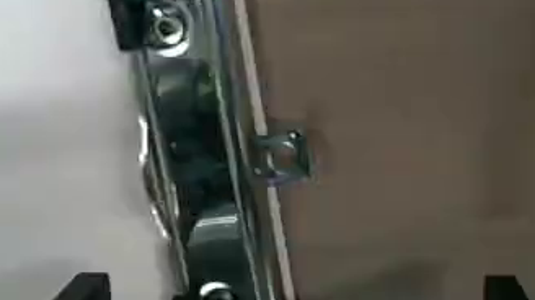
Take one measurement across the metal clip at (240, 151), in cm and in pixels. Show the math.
True span ≈ 4.0 cm
Edge pixels: (142, 172), (304, 139)
Span in pixels = √((304 - 142)² + (172 - 139)²) = 165 px
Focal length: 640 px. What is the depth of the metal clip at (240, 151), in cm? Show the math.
Depth = focal length × true span / span in pixels = 640 × 4.0 / 165 = 15.5 cm
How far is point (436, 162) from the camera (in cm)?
15.6
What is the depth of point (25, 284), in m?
0.169
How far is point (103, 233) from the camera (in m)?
0.165
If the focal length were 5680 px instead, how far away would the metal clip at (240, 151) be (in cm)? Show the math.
Depth = focal length × true span / span in pixels = 5680 × 4.0 / 165 = 137.7 cm
